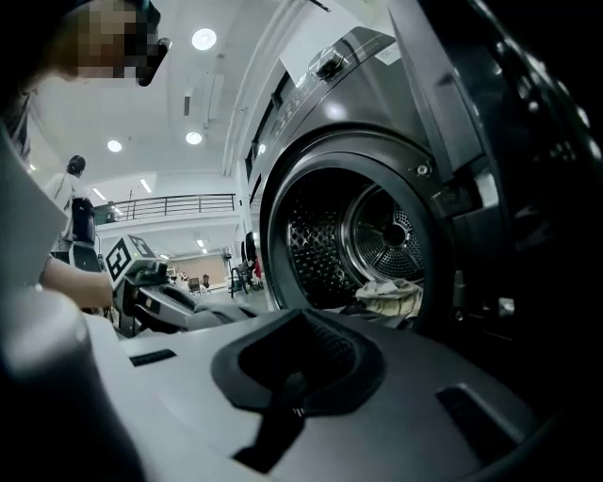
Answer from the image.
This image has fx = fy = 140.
- Which is at less depth: the surface at <350, 261> or the surface at <285, 179>?
- I'd say the surface at <285, 179>.
- Which lies at the greater depth: the surface at <234, 218> or the surface at <422, 312>?
- The surface at <234, 218> sits farther back.
- Tell me the distance from the viewpoint to the surface at <225, 181>.
- About 202.8in from the camera.
- Relative to the camera, is the surface at <428, 216> nearer than the surface at <321, 275>?
- yes
- How far is the surface at <234, 218> from the surface at <285, 179>?
- I'd say 203.1in.
